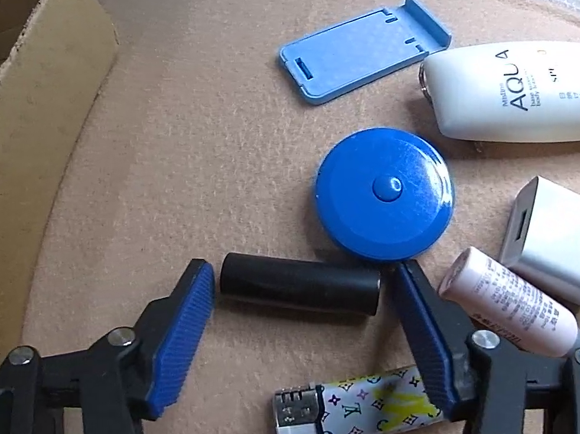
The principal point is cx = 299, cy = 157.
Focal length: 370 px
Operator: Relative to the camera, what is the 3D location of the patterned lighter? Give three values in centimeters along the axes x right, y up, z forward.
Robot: (1.6, -7.5, 9.5)
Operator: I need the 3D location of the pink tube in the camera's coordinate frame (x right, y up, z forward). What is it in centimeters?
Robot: (6.4, -4.3, 9.5)
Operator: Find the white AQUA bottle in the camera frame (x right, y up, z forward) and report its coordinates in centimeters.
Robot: (9.4, 3.1, 11.8)
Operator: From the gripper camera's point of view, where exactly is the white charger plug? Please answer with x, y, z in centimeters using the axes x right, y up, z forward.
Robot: (8.9, -2.6, 9.7)
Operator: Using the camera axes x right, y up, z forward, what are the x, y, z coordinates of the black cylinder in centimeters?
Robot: (-0.1, -3.5, 11.1)
